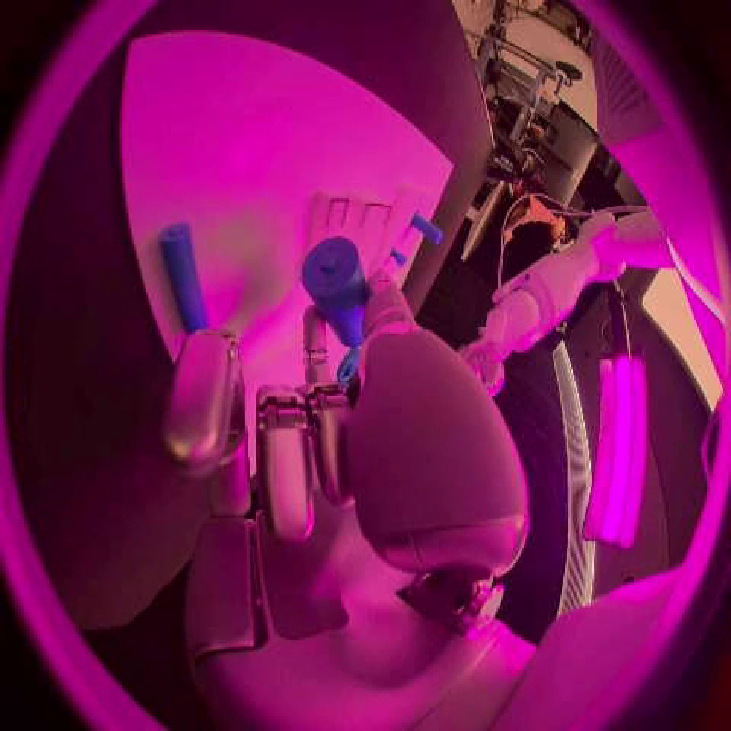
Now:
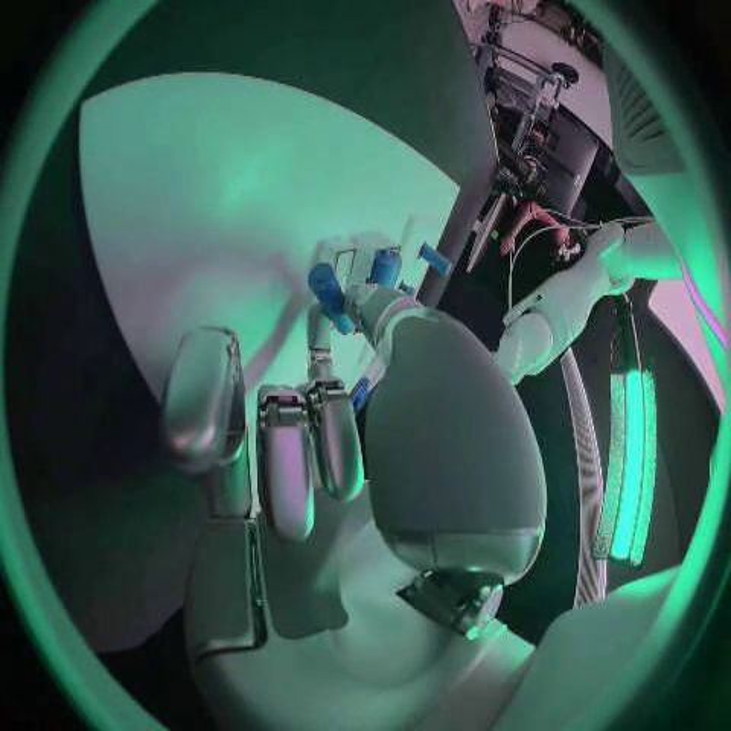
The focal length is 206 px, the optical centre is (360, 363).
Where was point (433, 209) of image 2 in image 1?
[426, 182]
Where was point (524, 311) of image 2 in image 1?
[513, 289]
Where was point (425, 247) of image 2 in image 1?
[418, 217]
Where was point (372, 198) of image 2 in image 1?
[368, 162]
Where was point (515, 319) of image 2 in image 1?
[503, 296]
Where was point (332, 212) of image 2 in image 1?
[332, 169]
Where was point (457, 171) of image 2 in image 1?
[451, 149]
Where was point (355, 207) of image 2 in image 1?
[353, 168]
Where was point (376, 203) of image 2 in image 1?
[372, 167]
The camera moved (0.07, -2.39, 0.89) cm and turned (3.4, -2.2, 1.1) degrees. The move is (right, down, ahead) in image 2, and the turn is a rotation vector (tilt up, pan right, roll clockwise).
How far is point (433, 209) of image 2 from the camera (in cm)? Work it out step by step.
Match in image 1: (426, 182)
Lens distortion: too large to triangulate
Depth: about 22.3 cm
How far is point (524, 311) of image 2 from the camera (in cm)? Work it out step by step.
Match in image 1: (513, 289)
Lens distortion: too large to triangulate
Depth: about 30.9 cm
